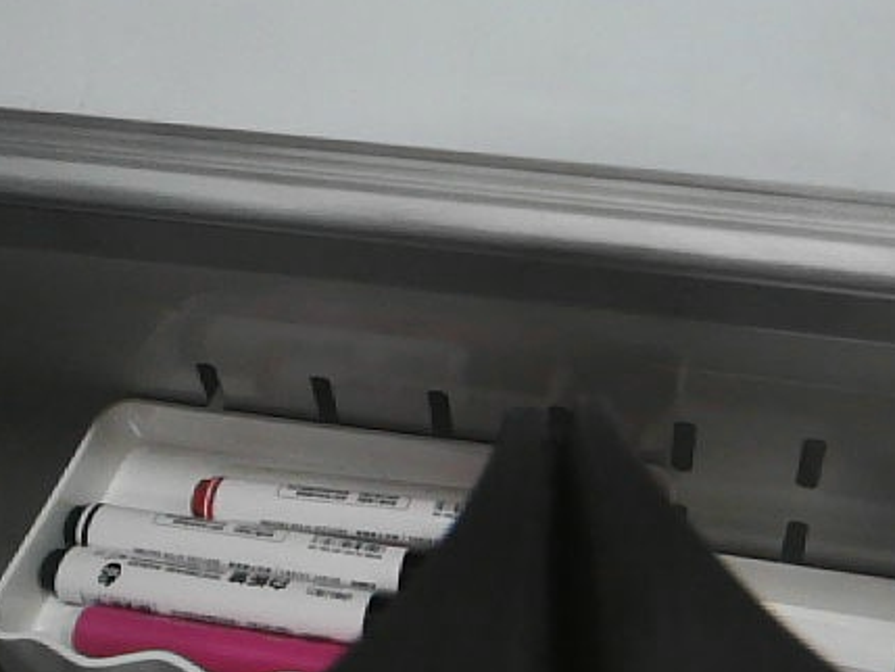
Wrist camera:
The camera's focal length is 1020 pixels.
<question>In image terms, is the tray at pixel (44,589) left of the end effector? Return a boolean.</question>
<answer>true</answer>
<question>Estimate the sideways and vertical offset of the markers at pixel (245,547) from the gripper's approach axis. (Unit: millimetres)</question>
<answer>Shift 98 millimetres to the left and 141 millimetres down.</answer>
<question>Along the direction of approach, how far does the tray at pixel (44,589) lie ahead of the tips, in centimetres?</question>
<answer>15.9 centimetres.</answer>
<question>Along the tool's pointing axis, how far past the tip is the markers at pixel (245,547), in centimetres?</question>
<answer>Looks like 16.3 centimetres.</answer>
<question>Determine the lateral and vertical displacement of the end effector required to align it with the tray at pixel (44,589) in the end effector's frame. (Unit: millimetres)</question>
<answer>Aligning the claw with the tray at pixel (44,589) in the gripper's frame takes 159 millimetres to the left and 153 millimetres down.</answer>
